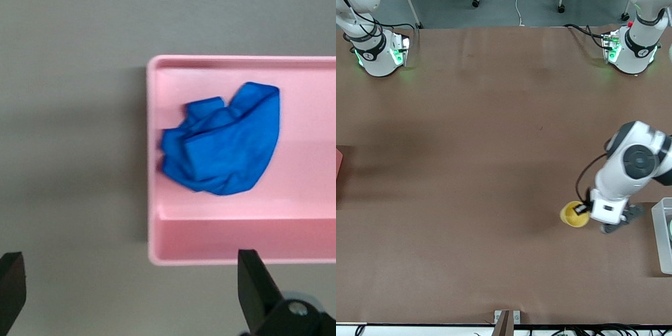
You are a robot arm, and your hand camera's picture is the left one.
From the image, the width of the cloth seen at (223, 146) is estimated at 15 centimeters.
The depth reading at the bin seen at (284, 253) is 44 centimeters.
